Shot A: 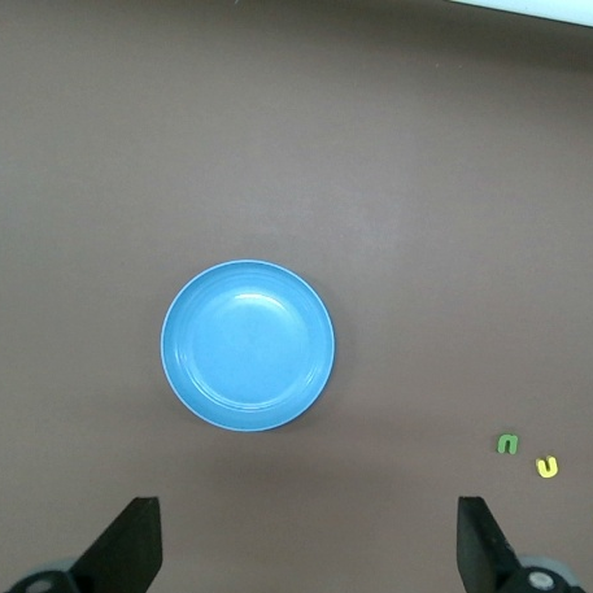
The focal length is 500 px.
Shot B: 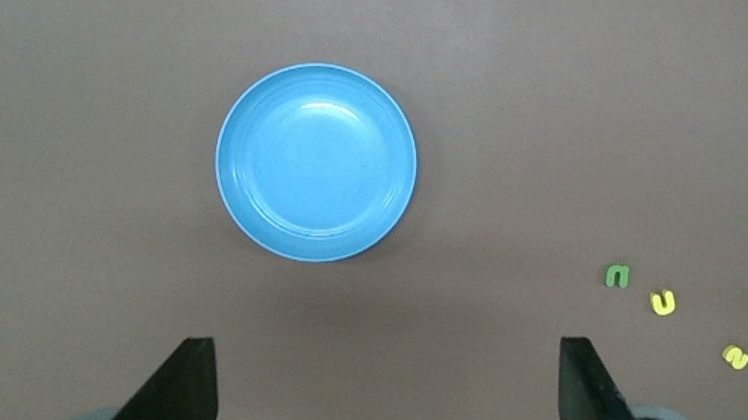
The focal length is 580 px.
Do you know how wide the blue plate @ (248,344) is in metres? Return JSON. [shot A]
{"value_m": 0.198}
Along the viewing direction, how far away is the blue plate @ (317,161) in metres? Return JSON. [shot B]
{"value_m": 0.596}
